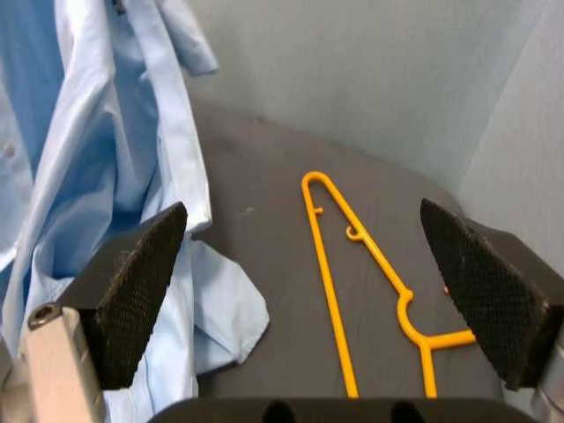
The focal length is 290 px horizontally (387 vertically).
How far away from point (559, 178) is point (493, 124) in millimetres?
193

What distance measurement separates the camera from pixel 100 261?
8.4cm

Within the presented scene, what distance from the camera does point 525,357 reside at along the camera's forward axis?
0.074 metres

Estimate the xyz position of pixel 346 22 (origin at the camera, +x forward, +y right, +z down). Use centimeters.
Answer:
(53.1, 12.7, -27.0)

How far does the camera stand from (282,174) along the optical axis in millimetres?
500

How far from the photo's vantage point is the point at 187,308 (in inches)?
10.40

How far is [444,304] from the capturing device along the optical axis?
0.372 metres

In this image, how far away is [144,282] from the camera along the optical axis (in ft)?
0.290

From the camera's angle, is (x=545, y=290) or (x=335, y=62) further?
(x=335, y=62)

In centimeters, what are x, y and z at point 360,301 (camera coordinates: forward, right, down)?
(36.0, 10.3, 8.3)

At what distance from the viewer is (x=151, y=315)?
93 mm

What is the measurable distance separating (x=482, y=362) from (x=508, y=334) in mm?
320

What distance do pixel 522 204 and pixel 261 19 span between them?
0.505 meters

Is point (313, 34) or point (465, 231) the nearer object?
point (465, 231)

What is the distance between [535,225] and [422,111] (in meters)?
0.272

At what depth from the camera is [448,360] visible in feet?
1.070

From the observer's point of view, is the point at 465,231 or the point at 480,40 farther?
the point at 480,40

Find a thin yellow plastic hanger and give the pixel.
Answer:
(329,292)
